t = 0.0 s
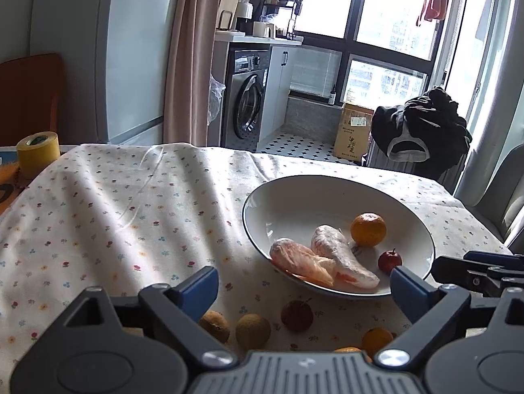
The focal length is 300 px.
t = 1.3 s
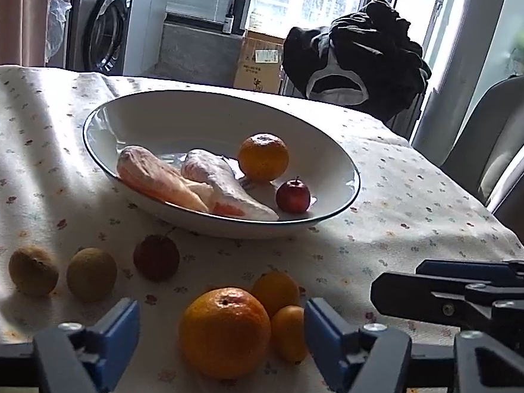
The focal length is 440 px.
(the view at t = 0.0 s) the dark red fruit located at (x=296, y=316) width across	2.7 cm.
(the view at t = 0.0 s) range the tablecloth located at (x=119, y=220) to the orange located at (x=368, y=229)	28.1 cm.
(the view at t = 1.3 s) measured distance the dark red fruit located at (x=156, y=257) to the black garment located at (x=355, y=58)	112.4 cm.
